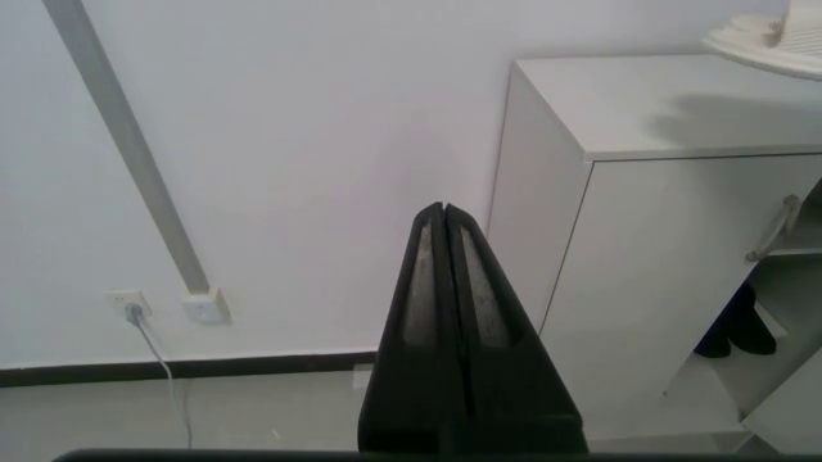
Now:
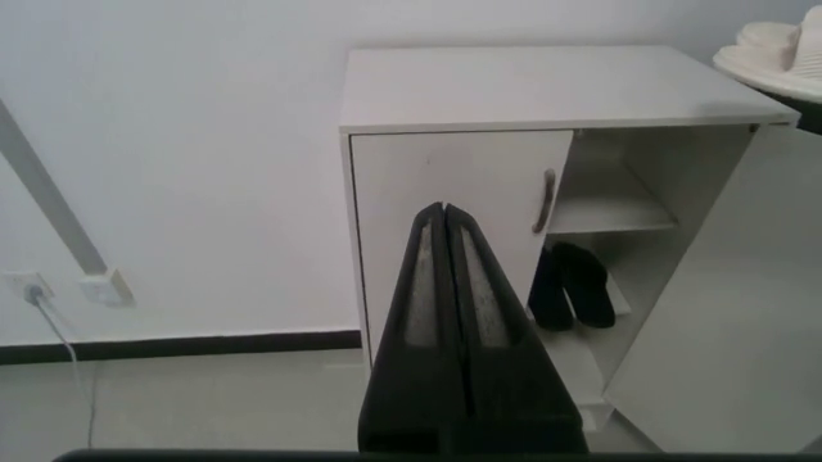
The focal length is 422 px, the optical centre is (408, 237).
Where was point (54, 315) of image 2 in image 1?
[151, 333]
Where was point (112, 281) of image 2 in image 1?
[216, 301]
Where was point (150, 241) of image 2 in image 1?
[261, 260]
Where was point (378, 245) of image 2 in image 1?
[577, 277]
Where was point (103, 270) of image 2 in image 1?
[206, 289]
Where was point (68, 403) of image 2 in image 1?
[164, 423]
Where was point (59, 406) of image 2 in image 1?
[156, 425]
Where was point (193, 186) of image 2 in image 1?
[315, 203]
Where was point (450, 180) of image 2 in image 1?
[681, 208]
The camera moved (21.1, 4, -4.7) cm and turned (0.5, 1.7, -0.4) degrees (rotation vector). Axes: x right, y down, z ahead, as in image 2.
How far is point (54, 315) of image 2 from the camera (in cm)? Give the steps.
Match in image 1: (151, 333)
Lens distortion: small
Without the rotation = (151, 333) rotated by (-0.5, -1.7, 0.4) degrees = (132, 337)
Shift in x = 132 - 54 = 78 px
Pixels from centre = 132 - 408 = -276 px
Depth = (focal length × move right - pixels from centre × move ahead) / shift = (422 × 21.1 - (-276) × (-4.7)) / 78 = (8904.2 - 1297.2) / 78 = 7607 / 78 = 97.5 cm
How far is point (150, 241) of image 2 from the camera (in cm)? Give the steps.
Match in image 1: (261, 260)
Lens distortion: small
Without the rotation = (261, 260) rotated by (-0.5, -1.7, 0.4) degrees = (247, 263)
Shift in x = 247 - 150 = 97 px
Pixels from centre = 247 - 408 = -161 px
Depth = (focal length × move right - pixels from centre × move ahead) / shift = (422 × 21.1 - (-161) × (-4.7)) / 97 = (8904.2 - 756.7) / 97 = 8147.5 / 97 = 84.0 cm
